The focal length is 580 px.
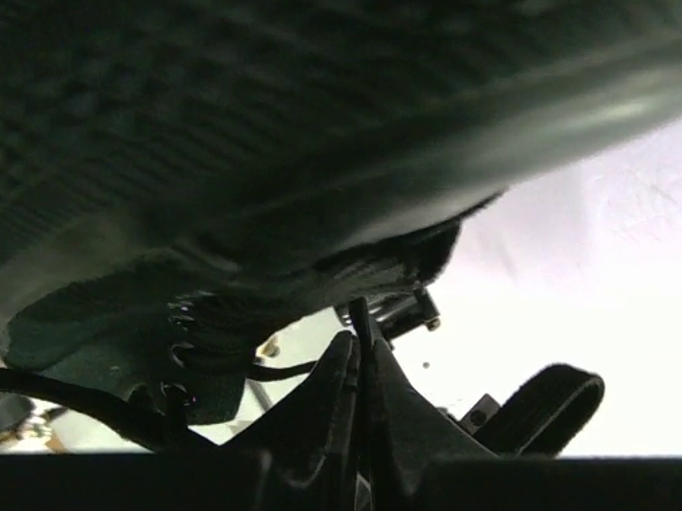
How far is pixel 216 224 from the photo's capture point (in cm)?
5.2

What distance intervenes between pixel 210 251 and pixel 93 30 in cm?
2.2

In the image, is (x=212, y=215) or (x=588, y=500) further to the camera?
(x=212, y=215)

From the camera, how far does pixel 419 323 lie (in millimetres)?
505

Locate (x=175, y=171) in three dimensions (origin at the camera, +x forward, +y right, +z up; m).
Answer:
(0.048, -0.013, 0.007)

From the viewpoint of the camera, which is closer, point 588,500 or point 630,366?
point 588,500

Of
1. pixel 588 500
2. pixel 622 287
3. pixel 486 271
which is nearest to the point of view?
pixel 588 500

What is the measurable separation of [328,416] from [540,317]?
2.389ft

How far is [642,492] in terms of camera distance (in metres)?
0.030

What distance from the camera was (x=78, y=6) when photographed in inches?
1.73

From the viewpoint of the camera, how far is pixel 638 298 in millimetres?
681

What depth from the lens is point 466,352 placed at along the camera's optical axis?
2.745 feet

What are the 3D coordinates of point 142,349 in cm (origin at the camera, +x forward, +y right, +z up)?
(14.3, -4.8, -2.3)

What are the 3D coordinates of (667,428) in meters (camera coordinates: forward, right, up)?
(0.720, 0.421, -0.223)

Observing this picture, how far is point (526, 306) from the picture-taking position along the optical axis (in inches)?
30.01

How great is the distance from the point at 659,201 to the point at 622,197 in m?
0.040

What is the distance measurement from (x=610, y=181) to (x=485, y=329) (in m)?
0.268

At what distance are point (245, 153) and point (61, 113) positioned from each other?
1.6cm

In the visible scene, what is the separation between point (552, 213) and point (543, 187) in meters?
0.035

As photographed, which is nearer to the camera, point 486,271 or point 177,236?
point 177,236

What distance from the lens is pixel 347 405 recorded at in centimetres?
9.0

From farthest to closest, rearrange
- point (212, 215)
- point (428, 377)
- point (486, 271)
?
point (428, 377)
point (486, 271)
point (212, 215)

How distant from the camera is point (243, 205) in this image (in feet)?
0.163
